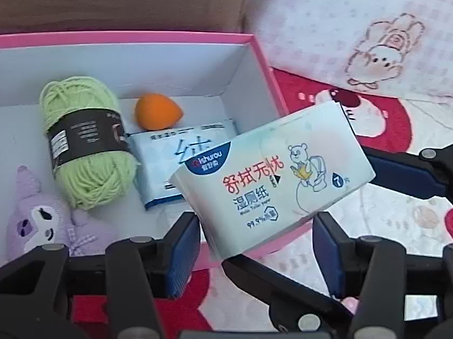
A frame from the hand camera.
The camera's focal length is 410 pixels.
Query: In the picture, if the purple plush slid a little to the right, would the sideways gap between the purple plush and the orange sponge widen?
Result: no
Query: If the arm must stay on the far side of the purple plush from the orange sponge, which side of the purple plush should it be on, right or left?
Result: left
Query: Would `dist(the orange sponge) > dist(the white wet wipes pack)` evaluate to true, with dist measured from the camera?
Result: yes
